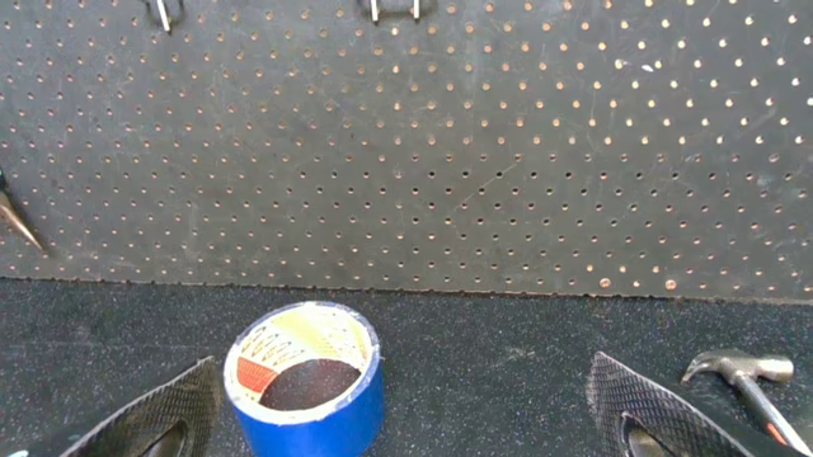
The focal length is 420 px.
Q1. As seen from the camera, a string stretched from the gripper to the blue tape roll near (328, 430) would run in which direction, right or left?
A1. Left.

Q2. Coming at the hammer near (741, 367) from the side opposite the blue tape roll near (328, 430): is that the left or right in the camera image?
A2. Right.

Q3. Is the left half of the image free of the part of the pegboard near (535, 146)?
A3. Yes.

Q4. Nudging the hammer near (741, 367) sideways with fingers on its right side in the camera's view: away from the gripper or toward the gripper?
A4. Toward the gripper.

